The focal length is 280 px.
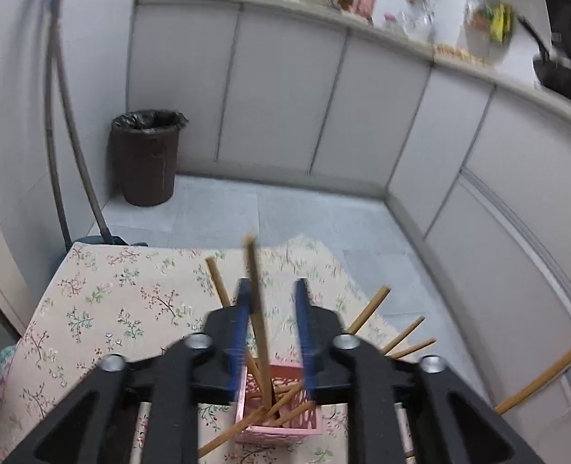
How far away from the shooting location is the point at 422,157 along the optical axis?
1.049 metres

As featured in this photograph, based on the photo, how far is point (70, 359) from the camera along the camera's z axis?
0.264 m

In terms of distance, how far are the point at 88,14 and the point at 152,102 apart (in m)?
0.500

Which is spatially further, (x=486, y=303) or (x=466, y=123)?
(x=466, y=123)

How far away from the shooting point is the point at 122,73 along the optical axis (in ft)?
2.580

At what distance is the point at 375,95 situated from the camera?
3.337 feet

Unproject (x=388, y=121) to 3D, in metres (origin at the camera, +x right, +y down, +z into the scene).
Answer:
(0.449, -0.467, 1.098)

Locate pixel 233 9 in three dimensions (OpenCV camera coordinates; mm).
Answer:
(-173, -768, 746)

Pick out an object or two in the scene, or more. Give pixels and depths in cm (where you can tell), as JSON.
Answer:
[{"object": "dark bin", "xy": [149, 157], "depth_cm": 82.1}, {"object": "mop", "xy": [70, 119], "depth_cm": 40.8}, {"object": "pink slotted basket", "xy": [293, 421]}, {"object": "floral tablecloth", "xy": [110, 300], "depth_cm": 35.1}]

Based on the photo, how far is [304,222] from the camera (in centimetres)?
109.0

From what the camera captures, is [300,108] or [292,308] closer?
[292,308]

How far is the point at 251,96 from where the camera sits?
97.4 centimetres

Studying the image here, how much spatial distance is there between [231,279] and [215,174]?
0.836m

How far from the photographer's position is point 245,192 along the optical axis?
116.2 cm

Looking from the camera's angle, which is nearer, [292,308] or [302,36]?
[292,308]

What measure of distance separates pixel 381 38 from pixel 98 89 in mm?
1024

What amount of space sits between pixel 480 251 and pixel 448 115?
0.520 metres

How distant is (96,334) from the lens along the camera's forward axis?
1.007 feet
